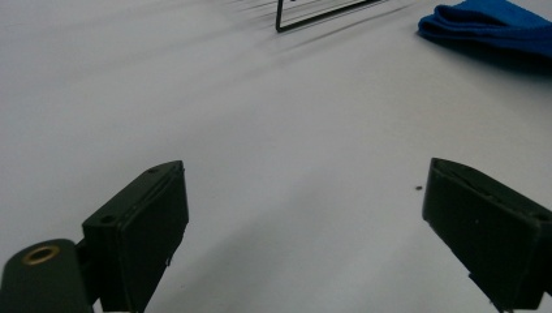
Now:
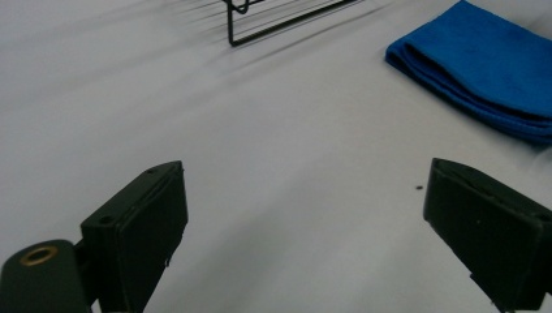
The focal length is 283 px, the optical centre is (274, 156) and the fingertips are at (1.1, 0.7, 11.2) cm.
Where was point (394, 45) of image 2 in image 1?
[428, 16]
